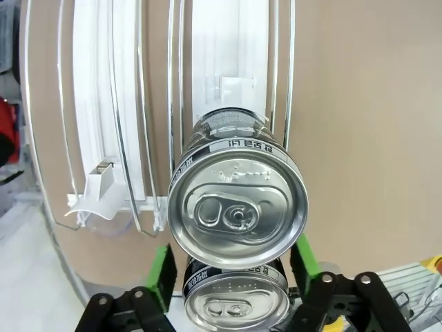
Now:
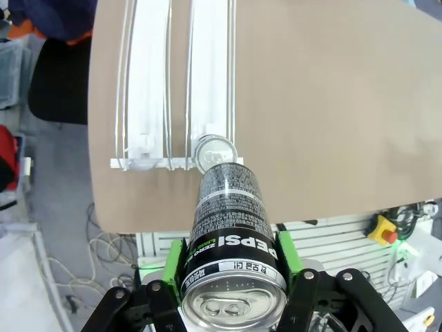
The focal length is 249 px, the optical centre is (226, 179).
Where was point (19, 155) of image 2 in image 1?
[18, 125]
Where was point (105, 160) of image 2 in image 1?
[60, 196]
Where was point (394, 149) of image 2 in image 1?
out of view
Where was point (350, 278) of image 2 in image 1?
on the gripper
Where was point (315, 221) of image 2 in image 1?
hidden
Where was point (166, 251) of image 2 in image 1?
hidden
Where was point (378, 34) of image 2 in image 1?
out of view
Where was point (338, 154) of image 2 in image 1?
[429, 190]
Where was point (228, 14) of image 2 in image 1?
out of view
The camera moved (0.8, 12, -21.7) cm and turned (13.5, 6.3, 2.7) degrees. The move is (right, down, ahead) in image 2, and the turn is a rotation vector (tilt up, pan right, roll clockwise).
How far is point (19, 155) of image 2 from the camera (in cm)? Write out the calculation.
In image 1: (18, 125)
Lens distortion: too large to triangulate
Depth: about 105.8 cm
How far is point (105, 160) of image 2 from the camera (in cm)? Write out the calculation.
In image 1: (60, 196)
Lens distortion: too large to triangulate
Depth: about 43.4 cm
